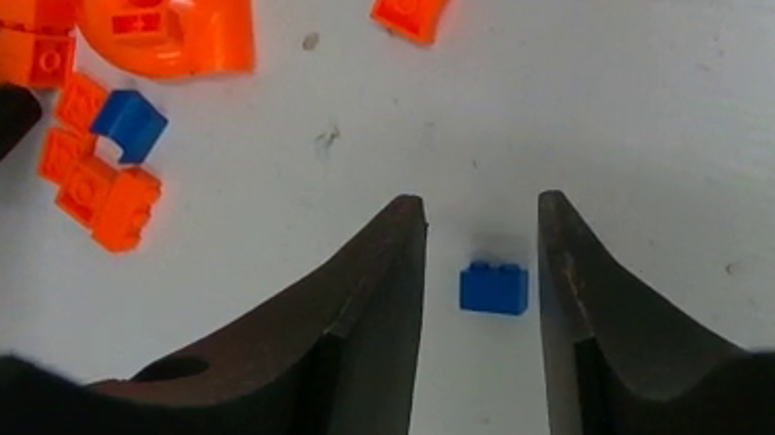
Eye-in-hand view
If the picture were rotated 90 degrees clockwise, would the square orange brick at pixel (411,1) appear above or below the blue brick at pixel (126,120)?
Below
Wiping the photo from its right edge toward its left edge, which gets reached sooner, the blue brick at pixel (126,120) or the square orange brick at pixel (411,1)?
The square orange brick
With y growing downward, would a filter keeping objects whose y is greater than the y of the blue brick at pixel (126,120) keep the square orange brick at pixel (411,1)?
No
